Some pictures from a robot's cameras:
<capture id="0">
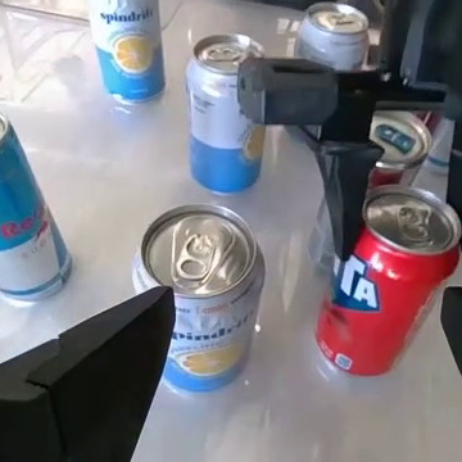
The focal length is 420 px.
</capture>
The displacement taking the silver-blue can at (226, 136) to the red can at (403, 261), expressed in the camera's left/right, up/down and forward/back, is 103 millimetres to the right, 91 millimetres down and 120 millimetres back.
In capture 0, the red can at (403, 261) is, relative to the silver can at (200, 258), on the right.
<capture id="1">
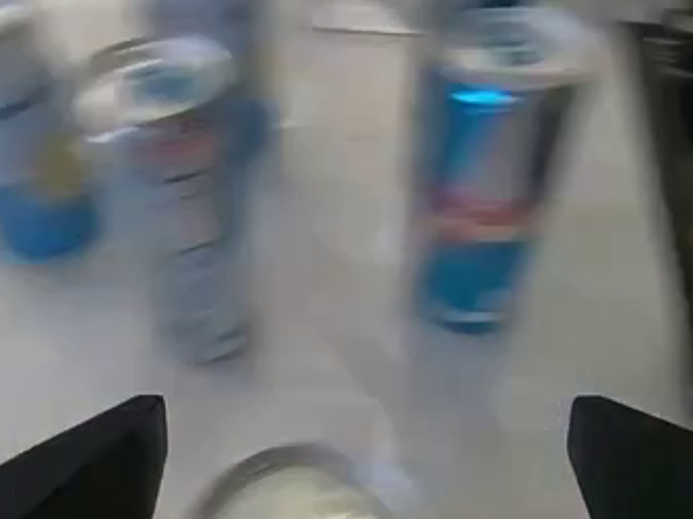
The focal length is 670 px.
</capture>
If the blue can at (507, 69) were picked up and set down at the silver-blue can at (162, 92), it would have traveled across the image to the left.
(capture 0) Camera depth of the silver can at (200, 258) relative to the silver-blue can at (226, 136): closer.
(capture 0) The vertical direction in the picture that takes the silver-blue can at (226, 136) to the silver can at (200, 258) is down.
